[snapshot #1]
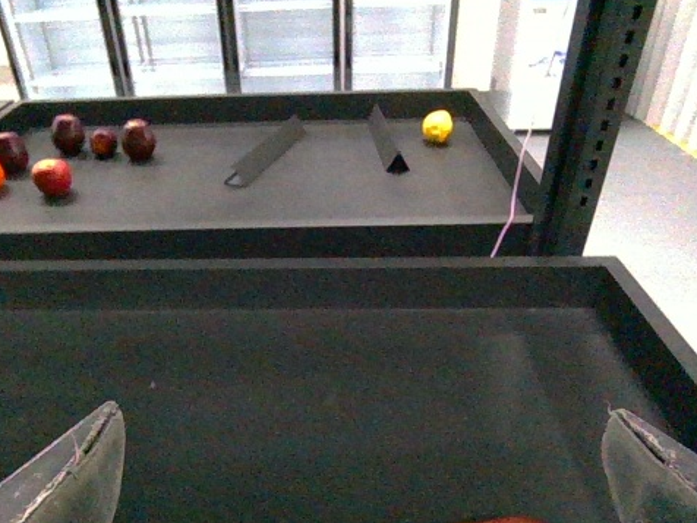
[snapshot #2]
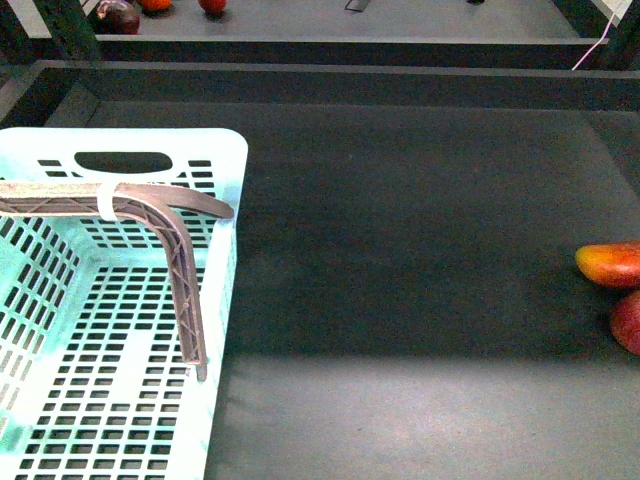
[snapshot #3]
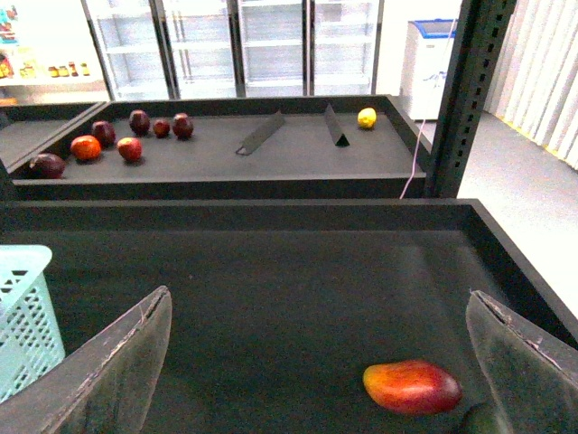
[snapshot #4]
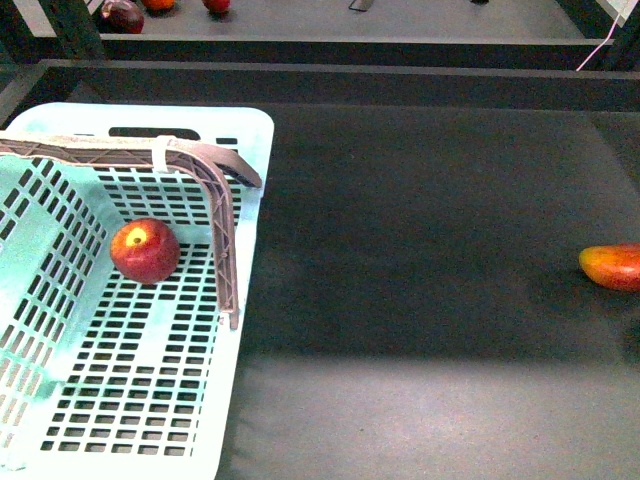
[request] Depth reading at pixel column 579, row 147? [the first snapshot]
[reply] 30.5 inches, roughly.
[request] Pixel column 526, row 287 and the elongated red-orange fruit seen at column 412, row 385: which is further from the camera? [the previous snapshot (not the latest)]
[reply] Pixel column 526, row 287, by depth.
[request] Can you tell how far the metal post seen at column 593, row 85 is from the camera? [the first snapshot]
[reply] 29.0 inches from the camera.
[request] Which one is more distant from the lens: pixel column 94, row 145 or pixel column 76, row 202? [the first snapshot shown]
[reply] Pixel column 94, row 145 is further away.
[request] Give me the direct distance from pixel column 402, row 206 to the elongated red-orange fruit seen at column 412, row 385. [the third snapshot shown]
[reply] approx 16.9 inches
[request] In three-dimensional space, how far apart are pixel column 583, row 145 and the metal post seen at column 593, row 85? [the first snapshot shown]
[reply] About 2.8 inches, straight-line.
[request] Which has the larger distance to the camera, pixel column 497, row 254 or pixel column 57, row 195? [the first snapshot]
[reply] Pixel column 57, row 195 is further.
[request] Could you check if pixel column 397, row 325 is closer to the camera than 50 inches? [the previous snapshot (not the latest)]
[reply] Yes
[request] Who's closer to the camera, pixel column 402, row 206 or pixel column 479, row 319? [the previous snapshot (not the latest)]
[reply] Should be pixel column 479, row 319.
